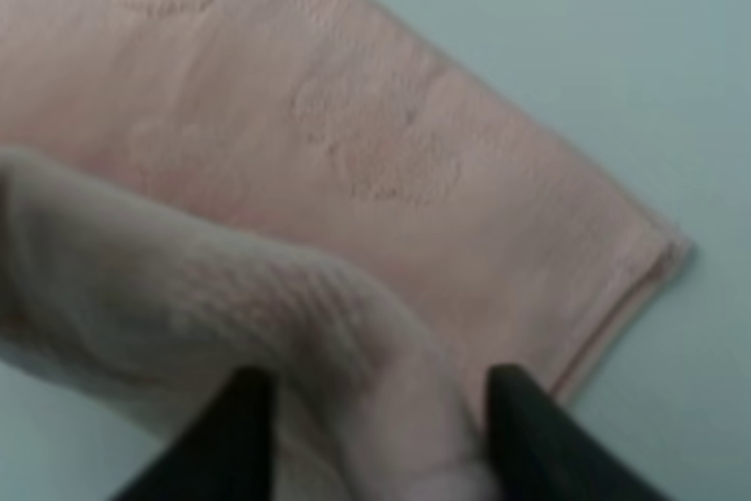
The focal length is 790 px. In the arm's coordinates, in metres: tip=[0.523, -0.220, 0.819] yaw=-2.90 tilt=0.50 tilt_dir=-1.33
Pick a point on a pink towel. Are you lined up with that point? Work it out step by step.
Pink towel: pixel (130, 29)
Where the gripper would land: (363, 344)
Error right in the picture ≈ -0.067 m
Error up in the picture ≈ 0.091 m
Picture right, in the arm's axes = (cos(yaw), sin(yaw)) = (cos(-2.90), sin(-2.90)) = (-0.971, -0.239)
Picture up, in the arm's axes = (-sin(yaw), cos(yaw)) = (0.239, -0.971)
Move = error right × picture right + error up × picture up = -0.067 × (-0.971, -0.239) + 0.091 × (0.239, -0.971) = (0.087, -0.072) m
Target = tip + move = (0.523, -0.220) + (0.087, -0.072) = (0.610, -0.292) m
Distance to move = √(0.087² + (-0.072)²) = 0.113 m
Lined up (within 0.02 m)? 0.113 ≥ 0.02, so no
